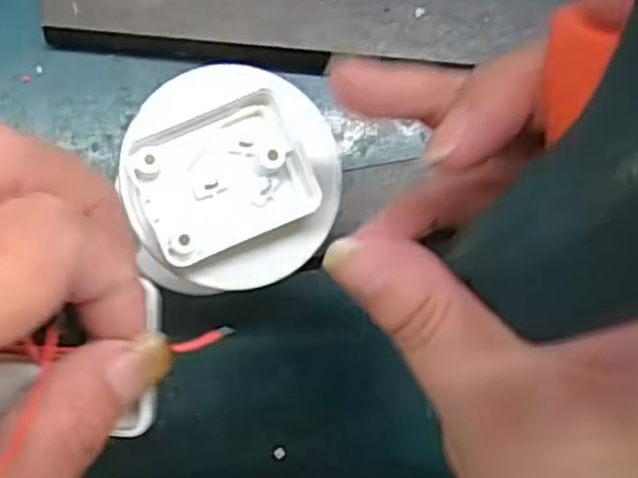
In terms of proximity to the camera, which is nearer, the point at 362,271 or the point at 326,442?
the point at 362,271

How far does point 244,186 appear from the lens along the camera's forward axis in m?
0.213

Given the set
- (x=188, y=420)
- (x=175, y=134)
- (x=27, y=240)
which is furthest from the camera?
(x=188, y=420)

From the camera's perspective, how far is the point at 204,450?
0.887 feet

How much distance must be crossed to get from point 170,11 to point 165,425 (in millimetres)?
154

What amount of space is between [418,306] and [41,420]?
0.285 ft

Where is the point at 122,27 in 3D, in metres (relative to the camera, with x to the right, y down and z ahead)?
(-0.072, -0.077, 0.263)

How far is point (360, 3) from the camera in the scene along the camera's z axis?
11.39 inches

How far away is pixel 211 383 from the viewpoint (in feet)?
0.895

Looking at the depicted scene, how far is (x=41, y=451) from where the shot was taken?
13.2 cm

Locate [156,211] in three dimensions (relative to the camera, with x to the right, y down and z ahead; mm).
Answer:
(-46, -8, 203)

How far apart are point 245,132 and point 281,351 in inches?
3.90

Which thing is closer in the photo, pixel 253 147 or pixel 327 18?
pixel 253 147

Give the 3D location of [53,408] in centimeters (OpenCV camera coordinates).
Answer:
(-5.3, 3.4, 13.8)

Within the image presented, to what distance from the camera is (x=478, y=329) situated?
0.168 m

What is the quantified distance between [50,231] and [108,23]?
0.154m

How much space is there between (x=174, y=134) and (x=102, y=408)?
0.087 m

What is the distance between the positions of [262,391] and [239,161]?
0.341ft

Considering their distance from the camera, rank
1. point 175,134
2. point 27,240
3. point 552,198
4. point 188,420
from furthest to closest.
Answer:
1. point 188,420
2. point 175,134
3. point 552,198
4. point 27,240

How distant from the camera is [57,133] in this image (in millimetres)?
266

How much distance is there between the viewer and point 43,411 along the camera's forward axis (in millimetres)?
136

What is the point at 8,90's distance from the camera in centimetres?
26.3

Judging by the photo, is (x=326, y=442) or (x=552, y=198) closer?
(x=552, y=198)
